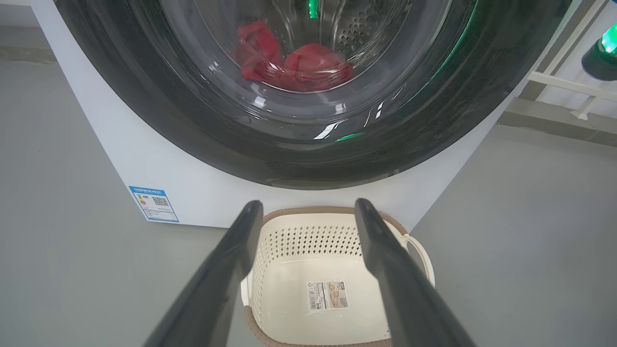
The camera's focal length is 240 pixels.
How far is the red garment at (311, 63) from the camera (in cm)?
36.7
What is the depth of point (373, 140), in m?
0.316
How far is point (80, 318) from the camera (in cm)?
39.4
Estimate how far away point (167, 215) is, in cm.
51.6
